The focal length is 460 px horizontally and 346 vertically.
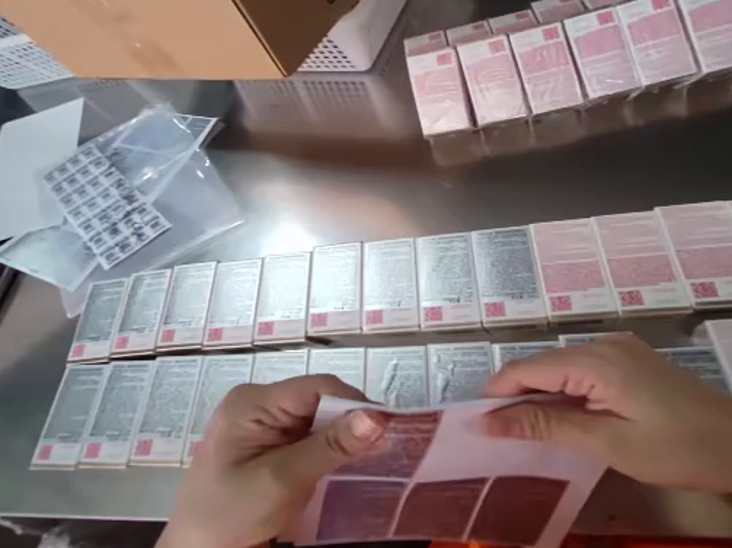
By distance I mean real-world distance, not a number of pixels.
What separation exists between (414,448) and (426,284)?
6.73 inches

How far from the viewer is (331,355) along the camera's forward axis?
367 millimetres

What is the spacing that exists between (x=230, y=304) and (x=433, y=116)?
30.0 cm

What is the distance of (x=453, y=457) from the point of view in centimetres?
23.5

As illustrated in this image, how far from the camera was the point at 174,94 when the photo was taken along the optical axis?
0.79 m

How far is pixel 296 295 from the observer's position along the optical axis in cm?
40.1

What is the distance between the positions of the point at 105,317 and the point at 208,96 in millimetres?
558

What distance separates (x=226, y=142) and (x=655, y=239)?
0.62m

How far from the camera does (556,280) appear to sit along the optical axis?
1.077ft

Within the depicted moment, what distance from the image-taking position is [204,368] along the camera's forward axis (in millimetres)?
404

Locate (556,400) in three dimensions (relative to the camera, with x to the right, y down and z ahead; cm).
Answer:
(8.9, 7.7, 21.6)

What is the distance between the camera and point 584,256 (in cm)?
32.6

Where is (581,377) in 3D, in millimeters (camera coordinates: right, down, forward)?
(91, 57, 193)

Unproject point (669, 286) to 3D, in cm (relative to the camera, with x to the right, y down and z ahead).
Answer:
(20.9, 1.1, 29.9)

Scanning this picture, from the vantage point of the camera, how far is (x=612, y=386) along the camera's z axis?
18.6 cm

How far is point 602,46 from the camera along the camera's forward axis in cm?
37.1
